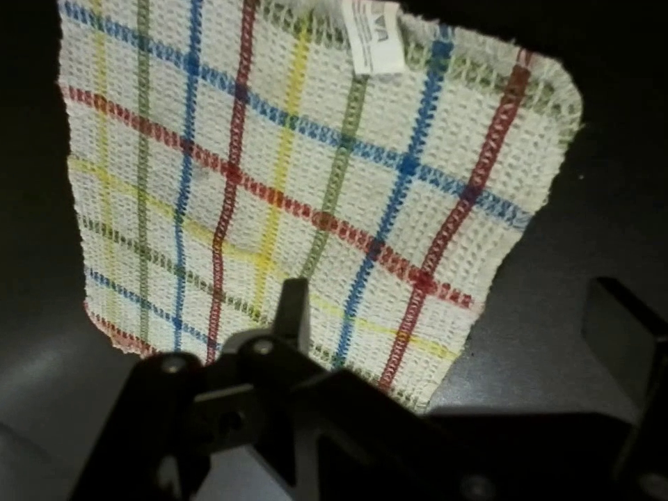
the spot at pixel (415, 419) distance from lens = 86 millimetres
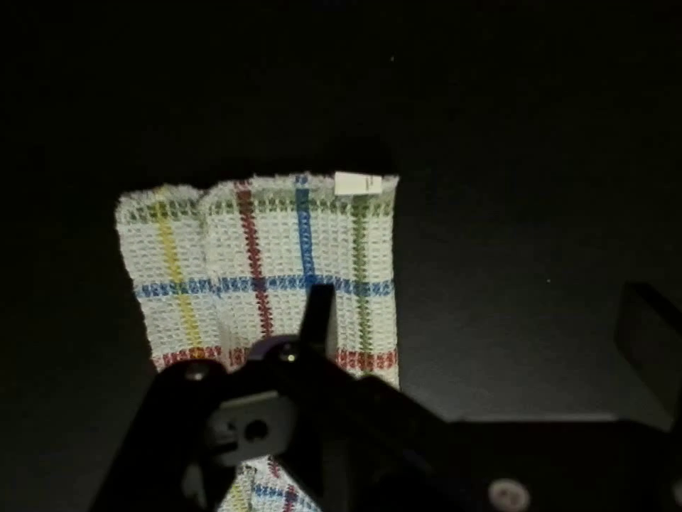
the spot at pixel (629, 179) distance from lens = 263 millimetres
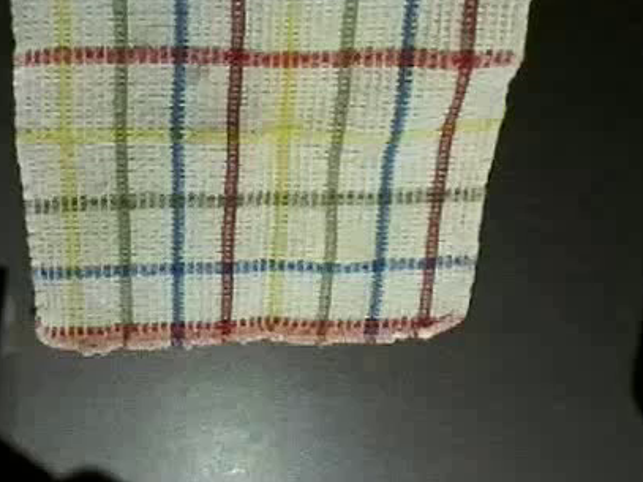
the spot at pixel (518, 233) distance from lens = 660 millimetres
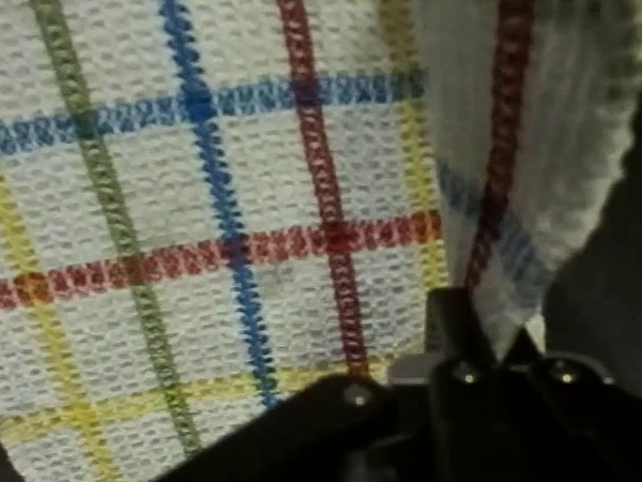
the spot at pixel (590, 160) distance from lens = 154 millimetres
